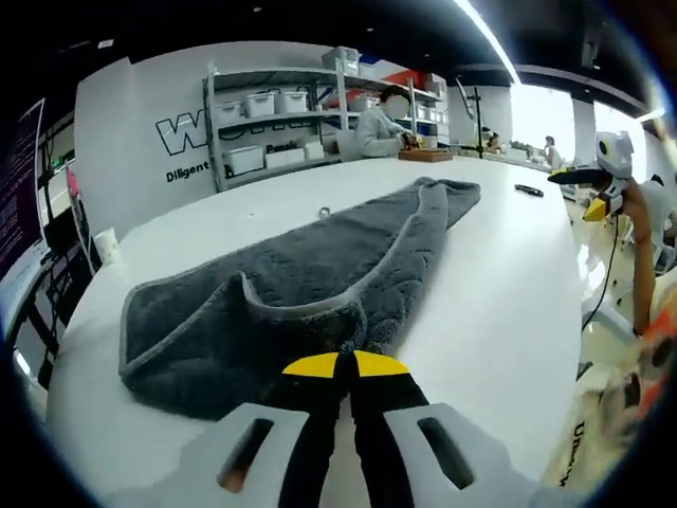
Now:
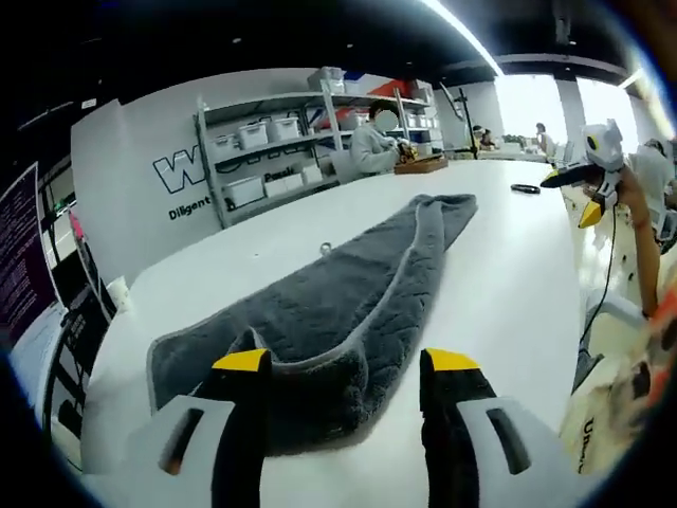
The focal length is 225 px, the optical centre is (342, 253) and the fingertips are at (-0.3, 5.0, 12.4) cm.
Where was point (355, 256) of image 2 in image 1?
[356, 222]
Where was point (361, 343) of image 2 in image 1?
[360, 300]
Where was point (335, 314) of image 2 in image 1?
[332, 272]
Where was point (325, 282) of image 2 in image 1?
[322, 242]
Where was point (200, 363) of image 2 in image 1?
[180, 313]
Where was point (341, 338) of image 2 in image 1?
[338, 292]
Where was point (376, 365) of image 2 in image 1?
[374, 320]
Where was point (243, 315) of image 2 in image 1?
[232, 268]
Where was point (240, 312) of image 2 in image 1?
[229, 264]
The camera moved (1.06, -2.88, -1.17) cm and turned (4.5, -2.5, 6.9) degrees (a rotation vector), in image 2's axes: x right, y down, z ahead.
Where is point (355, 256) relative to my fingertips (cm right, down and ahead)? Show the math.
Match in image 1: (356, 222)
Lens distortion: small
Corrected for the turn = (356, 222) rotated by (-4.5, 2.5, -6.9) degrees = (363, 238)
Disparity in y = 238 - 256 = -18 px
Pixels from centre = 238 - 253 = -15 px
Depth = (focal length × move down - pixels from centre × move ahead) / disparity = (225 × (-2.88) - (-15) × (-1.17)) / (-18) = (-648 - 17.55) / (-18) = -665.55 / (-18) = 37.0 cm
Right of the camera = (x - centre x) × depth / focal length = (355 - 342) × 37.0 / 225 = 2.1 cm
Down from the camera = (y - centre y) × depth / focal length = (256 - 253) × 37.0 / 225 = 0.5 cm
Offset = (right, down, depth) - fingertips = (2.1, 0.5, 37.0) - (-0.3, 5.0, 12.4) = (2.4, -4.5, 24.6) cm
Is that point where the fingertips would close? no
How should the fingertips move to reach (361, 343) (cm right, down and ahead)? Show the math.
Match in image 1: (360, 300)
Lens distortion: too large to triangulate
Depth ≈ 17.2 cm
Right of the camera ≈ 1.5 cm
Down from the camera ≈ 7.2 cm
Offset = (right, down, depth) - fingertips = (1.5, 7.2, 17.2) - (-0.3, 5.0, 12.4) = (1.8, 2.2, 4.8) cm
Is that point where the fingertips would close? no
